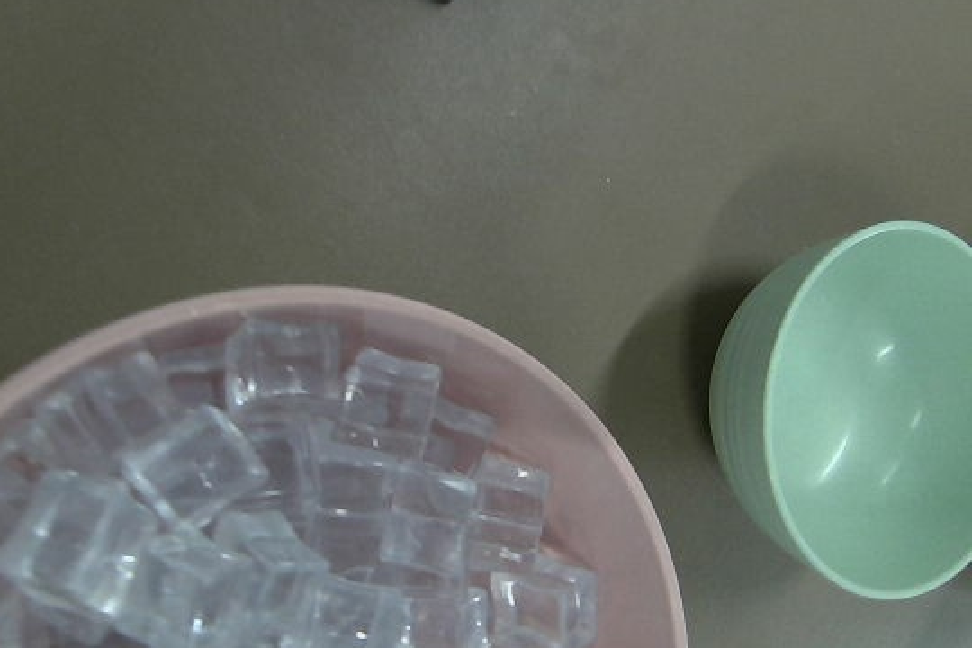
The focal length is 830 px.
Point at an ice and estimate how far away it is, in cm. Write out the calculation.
Position in the image: (202, 467)
Edges: (148, 501), (241, 436)
Size in pixels = √((241 - 148)² + (501 - 436)²) = 113 px
True size ≈ 2.5 cm
Depth = focal length × true size / size in pixels = 830 × 2.5 / 113 = 18.4 cm
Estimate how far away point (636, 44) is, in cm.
32.1
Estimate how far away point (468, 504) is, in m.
0.216
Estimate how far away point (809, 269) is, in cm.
28.1
